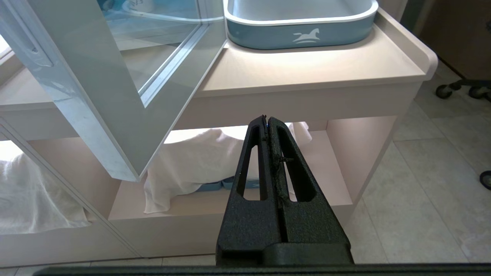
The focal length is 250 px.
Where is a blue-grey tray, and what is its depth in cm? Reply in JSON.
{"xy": [299, 23], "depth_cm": 49.6}
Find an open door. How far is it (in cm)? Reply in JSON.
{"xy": [96, 96], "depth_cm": 22.0}
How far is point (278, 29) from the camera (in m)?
0.504
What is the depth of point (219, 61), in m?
0.513
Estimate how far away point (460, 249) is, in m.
1.091
